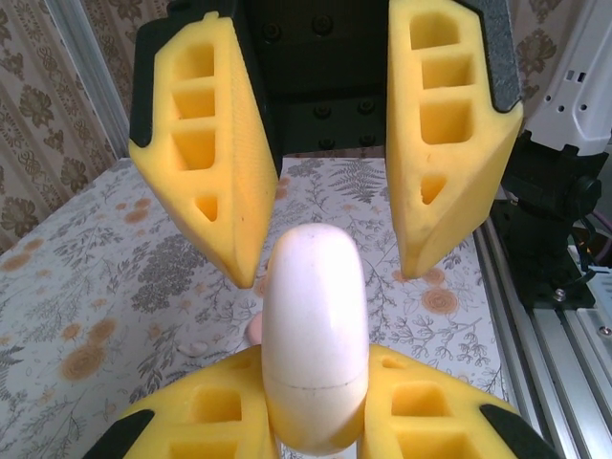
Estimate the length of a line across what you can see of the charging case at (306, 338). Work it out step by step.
Real size ≈ 1.9 cm
Endpoints: (262, 338), (368, 338)
Size in pixels = 368 - 262 = 106 px
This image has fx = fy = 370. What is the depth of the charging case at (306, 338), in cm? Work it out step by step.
Distance from the camera = focal length * real size / size in pixels = 370 * 1.9 / 106 = 6.6 cm
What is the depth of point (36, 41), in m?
0.649
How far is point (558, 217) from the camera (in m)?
0.406
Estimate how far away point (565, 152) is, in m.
0.356
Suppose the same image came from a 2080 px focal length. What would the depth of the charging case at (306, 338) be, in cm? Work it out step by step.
Distance from the camera = focal length * real size / size in pixels = 2080 * 1.9 / 106 = 37.3 cm
